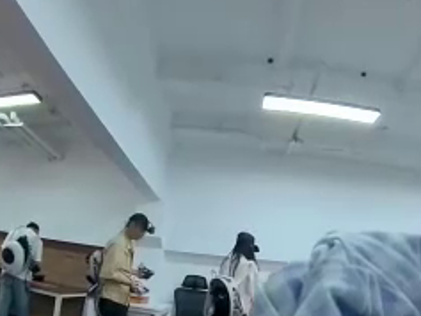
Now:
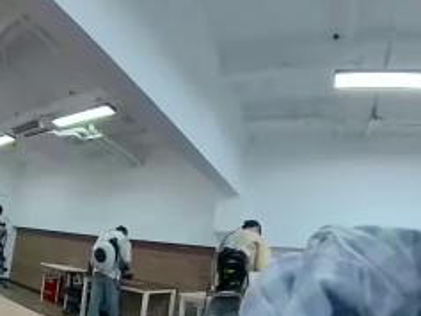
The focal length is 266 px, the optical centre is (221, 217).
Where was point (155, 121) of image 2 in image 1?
[83, 119]
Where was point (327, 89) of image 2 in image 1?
[255, 108]
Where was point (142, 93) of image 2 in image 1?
[74, 87]
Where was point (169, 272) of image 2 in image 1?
[82, 275]
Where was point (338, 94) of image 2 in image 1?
[264, 114]
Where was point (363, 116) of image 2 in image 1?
[285, 136]
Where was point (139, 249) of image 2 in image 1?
[51, 249]
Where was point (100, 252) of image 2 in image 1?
[8, 252]
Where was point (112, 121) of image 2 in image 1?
[36, 111]
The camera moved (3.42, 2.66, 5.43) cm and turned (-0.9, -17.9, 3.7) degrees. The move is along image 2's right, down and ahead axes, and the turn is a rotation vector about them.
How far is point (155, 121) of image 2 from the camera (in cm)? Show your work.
Match in image 1: (83, 119)
Lens distortion: too large to triangulate
Estimated depth ≈ 185.9 cm
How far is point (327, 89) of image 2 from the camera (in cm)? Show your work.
Match in image 1: (255, 108)
Lens distortion: too large to triangulate
Estimated depth ≈ 272.6 cm
